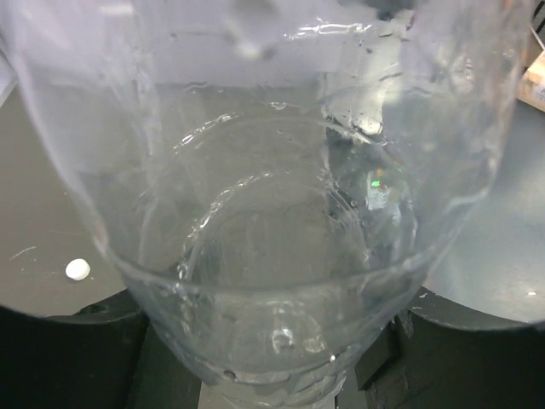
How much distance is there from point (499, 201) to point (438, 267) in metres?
0.199

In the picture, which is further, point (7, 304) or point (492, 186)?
point (492, 186)

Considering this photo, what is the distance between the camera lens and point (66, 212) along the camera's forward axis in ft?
1.914

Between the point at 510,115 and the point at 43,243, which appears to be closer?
the point at 43,243

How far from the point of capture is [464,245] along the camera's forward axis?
56.3 cm

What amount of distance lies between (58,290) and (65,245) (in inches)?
3.02

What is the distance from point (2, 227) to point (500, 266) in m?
0.844

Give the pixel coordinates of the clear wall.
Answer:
(272,256)

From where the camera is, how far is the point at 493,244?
1.858 ft

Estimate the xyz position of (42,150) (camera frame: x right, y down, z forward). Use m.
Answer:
(-0.471, -0.110, 0.660)

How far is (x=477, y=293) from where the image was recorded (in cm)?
51.8

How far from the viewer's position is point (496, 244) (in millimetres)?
566

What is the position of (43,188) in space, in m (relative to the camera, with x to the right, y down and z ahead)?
(-0.434, -0.030, 0.610)

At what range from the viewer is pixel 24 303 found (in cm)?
49.7

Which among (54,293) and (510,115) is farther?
(510,115)

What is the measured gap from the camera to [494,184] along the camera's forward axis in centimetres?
63.5

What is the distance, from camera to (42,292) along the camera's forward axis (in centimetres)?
50.6
